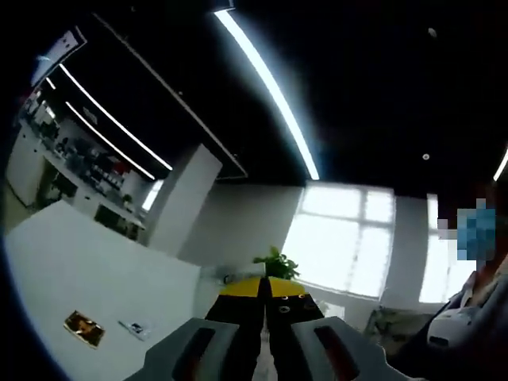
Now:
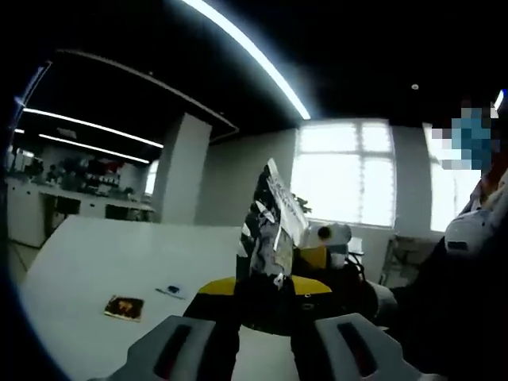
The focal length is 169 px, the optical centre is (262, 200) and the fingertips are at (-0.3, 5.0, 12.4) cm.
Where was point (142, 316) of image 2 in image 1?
[100, 345]
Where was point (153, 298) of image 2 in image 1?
[114, 330]
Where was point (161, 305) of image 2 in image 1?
[121, 341]
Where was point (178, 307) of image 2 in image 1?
[138, 348]
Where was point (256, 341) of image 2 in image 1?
out of view
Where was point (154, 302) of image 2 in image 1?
[114, 334]
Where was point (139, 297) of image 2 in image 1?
[99, 323]
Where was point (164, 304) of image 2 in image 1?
[124, 340]
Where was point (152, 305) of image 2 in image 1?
[112, 338]
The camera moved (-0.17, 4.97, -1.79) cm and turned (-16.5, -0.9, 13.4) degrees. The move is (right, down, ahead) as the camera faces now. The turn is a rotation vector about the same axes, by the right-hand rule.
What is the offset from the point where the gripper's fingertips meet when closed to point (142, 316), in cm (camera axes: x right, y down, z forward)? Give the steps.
Match in image 1: (100, 345)
Lens distortion: too large to triangulate
Depth by eye ≈ 15.7 cm
Right of the camera ≈ -17.8 cm
Down from the camera ≈ 17.2 cm
From the fingertips = (right, down, depth) - fingertips = (-17.8, 17.2, 15.7) - (-0.3, 5.0, 12.4) = (-17.5, 12.2, 3.3) cm
Is that point where the fingertips would close? no
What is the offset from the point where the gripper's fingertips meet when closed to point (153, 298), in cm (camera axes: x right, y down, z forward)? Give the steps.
Match in image 1: (114, 330)
Lens distortion: too large to triangulate
Depth by eye ≈ 21.6 cm
Right of the camera ≈ -19.2 cm
Down from the camera ≈ 17.3 cm
From the fingertips = (right, down, depth) - fingertips = (-19.2, 17.3, 21.6) - (-0.3, 5.0, 12.4) = (-18.9, 12.3, 9.2) cm
Is that point where the fingertips would close? no
